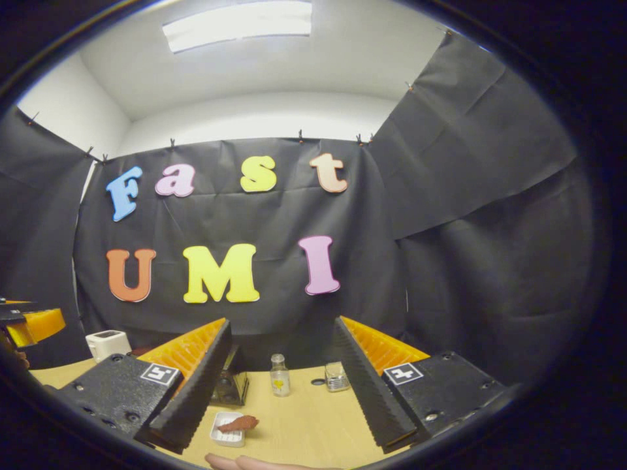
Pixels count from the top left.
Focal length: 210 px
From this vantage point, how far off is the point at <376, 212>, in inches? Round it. The depth is 43 inches.
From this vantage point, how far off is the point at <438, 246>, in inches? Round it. The depth is 29 inches.
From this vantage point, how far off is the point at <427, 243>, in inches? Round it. The depth is 32 inches.
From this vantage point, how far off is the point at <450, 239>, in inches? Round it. The depth is 27 inches.
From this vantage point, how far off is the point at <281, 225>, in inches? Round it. The depth is 40 inches.
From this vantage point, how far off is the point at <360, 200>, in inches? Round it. The depth is 43 inches.
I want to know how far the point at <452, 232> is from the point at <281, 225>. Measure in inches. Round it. Somewhere around 30 inches.
